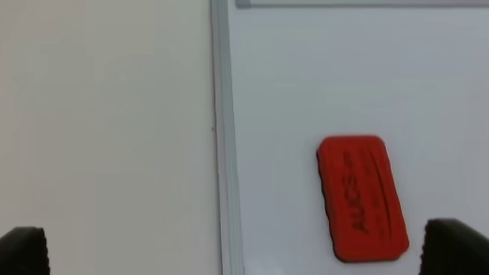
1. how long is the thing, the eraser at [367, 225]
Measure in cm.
approximately 11.3cm
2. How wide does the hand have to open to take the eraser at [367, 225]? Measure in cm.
approximately 6.4cm
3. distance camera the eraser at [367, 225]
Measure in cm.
approximately 47.8cm
